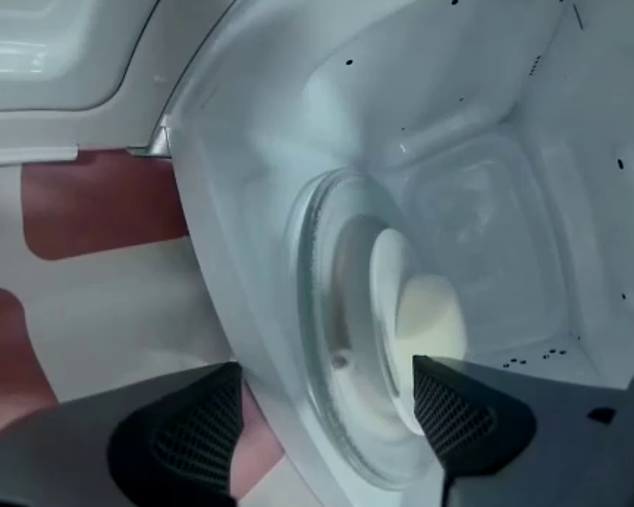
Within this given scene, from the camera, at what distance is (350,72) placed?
101 millimetres

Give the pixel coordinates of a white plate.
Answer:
(386, 297)

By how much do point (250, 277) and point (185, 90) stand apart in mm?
75

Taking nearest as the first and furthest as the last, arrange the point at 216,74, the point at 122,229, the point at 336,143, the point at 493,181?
1. the point at 216,74
2. the point at 122,229
3. the point at 336,143
4. the point at 493,181

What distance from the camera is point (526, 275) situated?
20.8 cm

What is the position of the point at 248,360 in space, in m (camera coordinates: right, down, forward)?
(-0.028, 0.044, 0.084)

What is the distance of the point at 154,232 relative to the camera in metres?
0.10

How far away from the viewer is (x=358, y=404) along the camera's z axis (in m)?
0.10

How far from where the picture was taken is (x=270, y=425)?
3.44 inches

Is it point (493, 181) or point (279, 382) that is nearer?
point (279, 382)

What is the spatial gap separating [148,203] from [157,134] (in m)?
0.04

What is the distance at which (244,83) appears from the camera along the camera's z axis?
0.221 ft

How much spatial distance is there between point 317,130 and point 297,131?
0.02 m

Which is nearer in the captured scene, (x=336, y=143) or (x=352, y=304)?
(x=352, y=304)

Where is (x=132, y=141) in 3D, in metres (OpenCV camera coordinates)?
(-0.082, -0.049, 0.077)

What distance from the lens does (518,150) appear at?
18.5cm

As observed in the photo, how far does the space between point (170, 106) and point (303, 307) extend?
9.9 cm

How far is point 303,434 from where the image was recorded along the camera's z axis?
7.7cm
